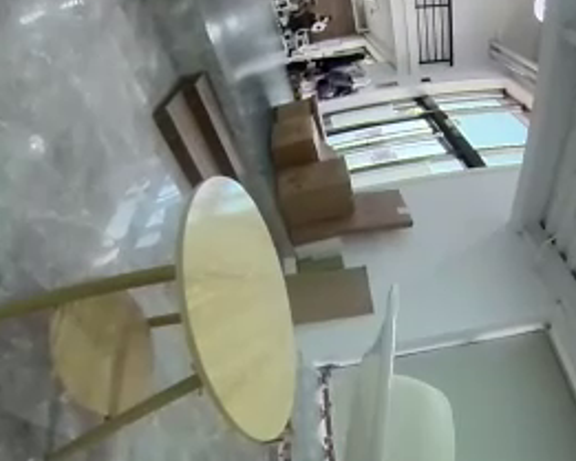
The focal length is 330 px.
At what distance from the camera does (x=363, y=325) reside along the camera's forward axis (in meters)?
2.75

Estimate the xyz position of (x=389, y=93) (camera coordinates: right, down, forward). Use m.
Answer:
(1.899, -2.831, 6.763)

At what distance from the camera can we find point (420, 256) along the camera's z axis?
3.14 m

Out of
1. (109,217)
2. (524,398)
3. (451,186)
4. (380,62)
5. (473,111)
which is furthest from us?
(380,62)

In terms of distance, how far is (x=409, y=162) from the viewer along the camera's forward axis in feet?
16.84

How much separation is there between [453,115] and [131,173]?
5.98 meters

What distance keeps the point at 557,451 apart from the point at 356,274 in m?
2.34

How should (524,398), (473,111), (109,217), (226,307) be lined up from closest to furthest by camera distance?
(226,307), (109,217), (524,398), (473,111)

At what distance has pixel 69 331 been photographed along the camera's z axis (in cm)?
72.6

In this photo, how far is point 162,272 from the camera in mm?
704

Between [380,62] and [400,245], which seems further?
[380,62]

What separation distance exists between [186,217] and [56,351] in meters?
0.46

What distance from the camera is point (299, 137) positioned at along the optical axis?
3506 mm

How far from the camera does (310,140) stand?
344.7 centimetres

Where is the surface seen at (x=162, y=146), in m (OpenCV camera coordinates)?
(-0.713, -0.497, 2.012)

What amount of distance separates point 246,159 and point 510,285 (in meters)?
2.52

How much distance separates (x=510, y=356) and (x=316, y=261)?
2070 mm

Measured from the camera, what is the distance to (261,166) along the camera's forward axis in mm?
3027

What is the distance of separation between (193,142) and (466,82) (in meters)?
6.16

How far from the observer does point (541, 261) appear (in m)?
2.60

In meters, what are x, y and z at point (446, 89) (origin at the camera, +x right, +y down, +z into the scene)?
(2.986, -3.015, 6.473)

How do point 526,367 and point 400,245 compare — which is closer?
point 526,367

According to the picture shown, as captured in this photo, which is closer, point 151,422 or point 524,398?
point 151,422
